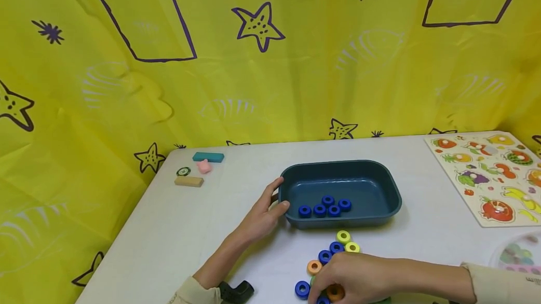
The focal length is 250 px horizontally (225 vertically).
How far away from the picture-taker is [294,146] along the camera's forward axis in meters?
0.740

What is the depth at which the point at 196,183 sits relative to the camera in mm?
666

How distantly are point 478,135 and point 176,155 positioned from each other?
0.868m

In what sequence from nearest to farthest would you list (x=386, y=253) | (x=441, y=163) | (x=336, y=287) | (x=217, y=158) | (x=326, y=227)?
(x=336, y=287)
(x=386, y=253)
(x=326, y=227)
(x=441, y=163)
(x=217, y=158)

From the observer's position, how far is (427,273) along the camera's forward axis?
0.322 m

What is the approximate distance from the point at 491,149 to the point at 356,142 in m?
0.326

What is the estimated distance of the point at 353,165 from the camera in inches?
23.67

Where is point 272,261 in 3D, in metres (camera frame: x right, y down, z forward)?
(0.004, 0.237, 0.484)

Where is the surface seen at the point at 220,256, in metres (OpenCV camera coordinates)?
(-0.082, 0.193, 0.419)

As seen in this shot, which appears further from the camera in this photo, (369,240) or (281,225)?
(281,225)

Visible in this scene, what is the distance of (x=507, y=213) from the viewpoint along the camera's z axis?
1.503 feet

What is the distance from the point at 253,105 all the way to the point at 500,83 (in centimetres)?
59.2

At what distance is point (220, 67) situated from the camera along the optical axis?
56.6cm

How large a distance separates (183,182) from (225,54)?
37.9 centimetres

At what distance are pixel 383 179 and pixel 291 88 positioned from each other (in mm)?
330

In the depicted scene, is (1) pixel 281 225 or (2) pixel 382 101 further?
(2) pixel 382 101

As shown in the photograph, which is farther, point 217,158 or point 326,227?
point 217,158

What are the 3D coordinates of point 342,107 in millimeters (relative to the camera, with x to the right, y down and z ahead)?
(193, -132, 642)

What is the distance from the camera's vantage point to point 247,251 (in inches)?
19.93

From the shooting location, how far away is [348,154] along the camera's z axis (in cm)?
66.8

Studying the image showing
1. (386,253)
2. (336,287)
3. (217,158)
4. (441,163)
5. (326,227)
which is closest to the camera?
(336,287)

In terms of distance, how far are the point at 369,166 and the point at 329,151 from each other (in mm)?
134

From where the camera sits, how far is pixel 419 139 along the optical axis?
660mm
